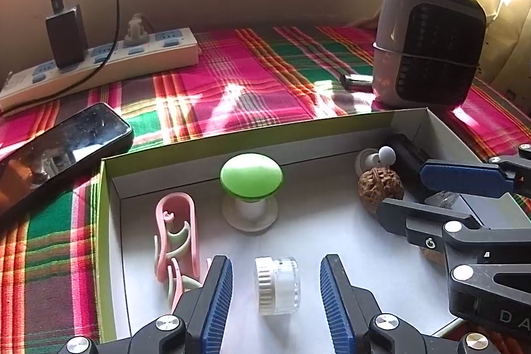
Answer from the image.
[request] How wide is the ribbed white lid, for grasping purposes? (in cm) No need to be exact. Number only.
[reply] 2
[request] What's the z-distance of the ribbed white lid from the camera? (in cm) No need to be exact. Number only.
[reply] 13
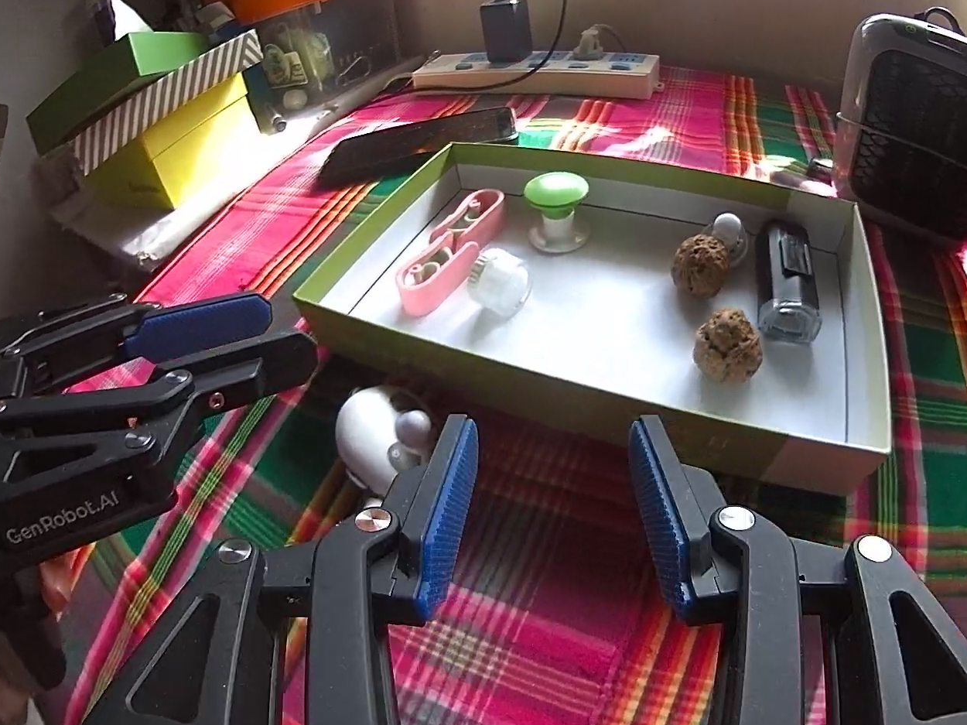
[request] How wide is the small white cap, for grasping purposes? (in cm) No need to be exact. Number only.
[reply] 3
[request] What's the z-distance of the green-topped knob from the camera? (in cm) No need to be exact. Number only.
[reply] 24
